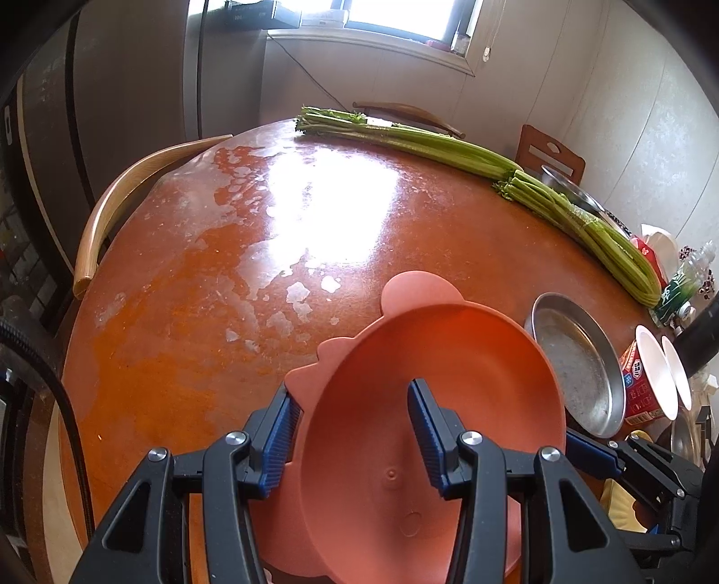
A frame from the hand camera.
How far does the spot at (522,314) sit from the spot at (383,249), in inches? 5.3 in
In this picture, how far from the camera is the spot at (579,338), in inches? 8.0 in
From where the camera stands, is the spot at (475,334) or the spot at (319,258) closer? the spot at (475,334)
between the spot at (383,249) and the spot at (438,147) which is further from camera the spot at (438,147)
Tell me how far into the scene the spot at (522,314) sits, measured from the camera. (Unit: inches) 8.3 in
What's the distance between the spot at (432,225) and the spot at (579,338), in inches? 7.4 in
